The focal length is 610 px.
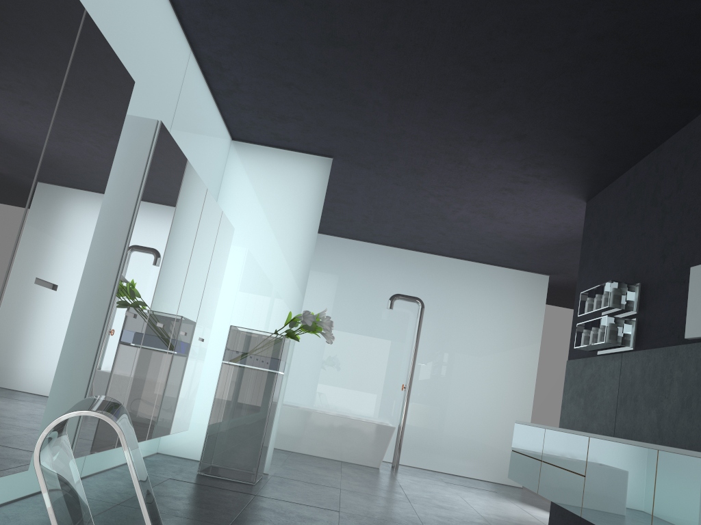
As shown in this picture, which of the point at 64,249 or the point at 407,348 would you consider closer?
the point at 64,249

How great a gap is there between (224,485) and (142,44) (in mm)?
3850

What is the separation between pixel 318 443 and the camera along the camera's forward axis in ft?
30.6

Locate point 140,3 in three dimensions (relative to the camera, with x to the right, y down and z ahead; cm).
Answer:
(-149, -193, 431)

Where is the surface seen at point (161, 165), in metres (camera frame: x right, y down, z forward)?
(-1.31, -0.76, 4.18)

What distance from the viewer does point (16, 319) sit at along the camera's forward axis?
2.76m

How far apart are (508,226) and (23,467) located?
23.4ft

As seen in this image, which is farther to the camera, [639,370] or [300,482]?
[300,482]

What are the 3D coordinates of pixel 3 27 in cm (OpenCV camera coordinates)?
(-132, -95, 230)

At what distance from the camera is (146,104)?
473 centimetres

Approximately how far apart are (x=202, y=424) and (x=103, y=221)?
139 inches

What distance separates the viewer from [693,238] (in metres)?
4.73

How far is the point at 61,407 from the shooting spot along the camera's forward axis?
12.1 feet

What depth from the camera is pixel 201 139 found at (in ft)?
20.6

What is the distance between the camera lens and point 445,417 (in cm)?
1059

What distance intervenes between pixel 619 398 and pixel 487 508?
2.62 meters

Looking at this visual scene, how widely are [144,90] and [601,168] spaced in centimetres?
453

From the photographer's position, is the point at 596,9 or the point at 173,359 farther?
the point at 173,359

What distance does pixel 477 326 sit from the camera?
1089 centimetres

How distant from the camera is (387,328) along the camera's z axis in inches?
428

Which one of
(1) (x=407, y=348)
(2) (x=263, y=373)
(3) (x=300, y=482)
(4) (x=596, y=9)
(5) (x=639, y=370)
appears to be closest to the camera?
(4) (x=596, y=9)

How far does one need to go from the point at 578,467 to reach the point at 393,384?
6.51m

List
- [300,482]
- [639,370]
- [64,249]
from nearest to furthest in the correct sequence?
[64,249] → [639,370] → [300,482]
